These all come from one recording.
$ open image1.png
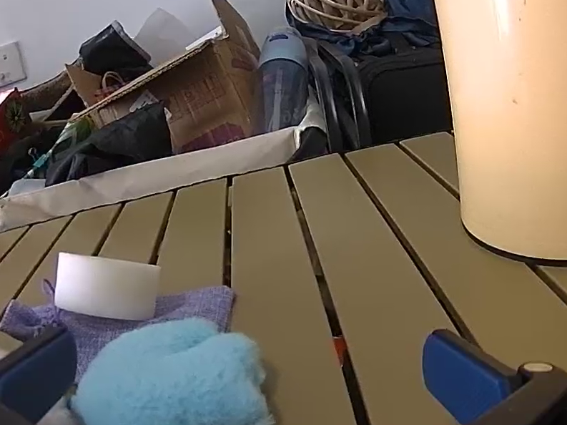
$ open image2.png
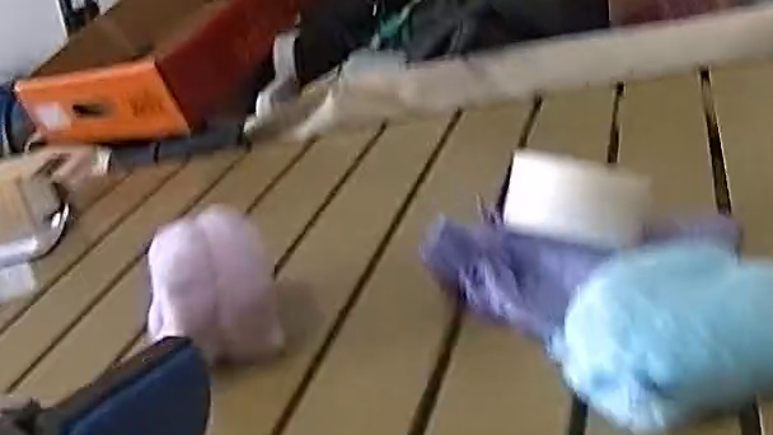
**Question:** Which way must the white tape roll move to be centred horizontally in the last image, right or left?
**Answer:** left

